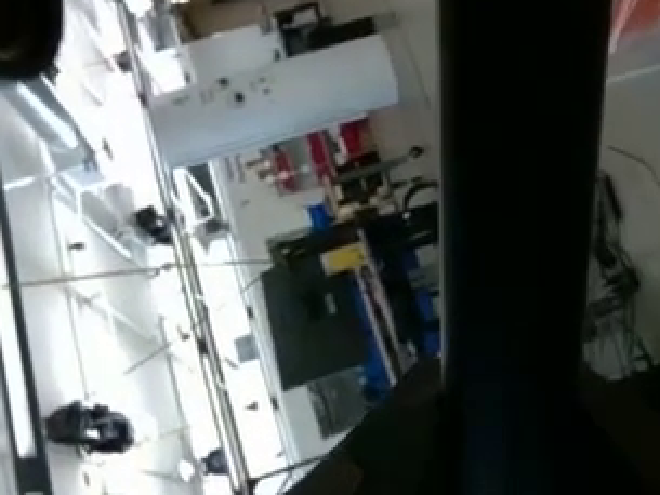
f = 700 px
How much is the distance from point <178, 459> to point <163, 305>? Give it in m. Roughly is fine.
0.94 meters
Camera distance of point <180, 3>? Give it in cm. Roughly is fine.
546 centimeters
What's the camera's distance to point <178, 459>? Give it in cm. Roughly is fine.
413 centimeters
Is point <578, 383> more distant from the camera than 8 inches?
no
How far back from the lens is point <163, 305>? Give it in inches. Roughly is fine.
178 inches
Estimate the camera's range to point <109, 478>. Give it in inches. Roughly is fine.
145 inches
